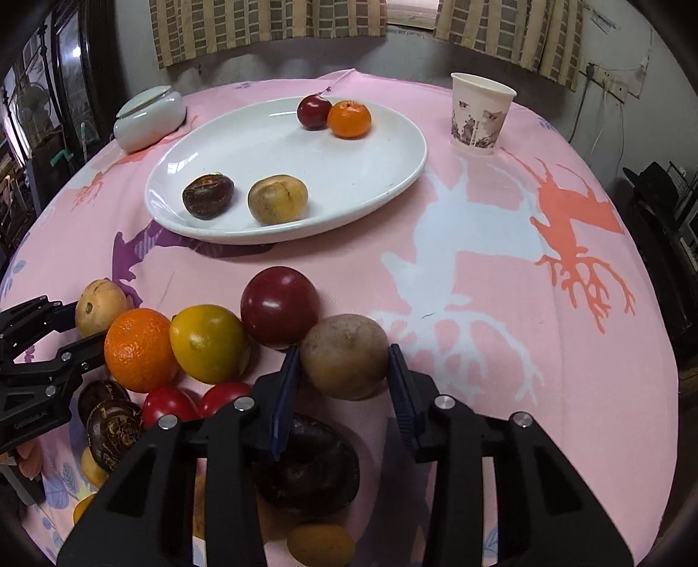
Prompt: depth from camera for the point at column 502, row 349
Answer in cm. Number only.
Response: 12.6

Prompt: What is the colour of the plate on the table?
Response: White.

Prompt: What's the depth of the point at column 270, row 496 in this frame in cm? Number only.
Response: 8.0

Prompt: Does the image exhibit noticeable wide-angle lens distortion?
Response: Yes, noticeable curved distortion.

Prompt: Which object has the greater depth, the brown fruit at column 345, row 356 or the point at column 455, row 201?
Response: point at column 455, row 201

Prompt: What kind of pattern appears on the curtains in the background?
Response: Rows of small rectangular blocks.

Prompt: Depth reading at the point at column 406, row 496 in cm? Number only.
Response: 9.1

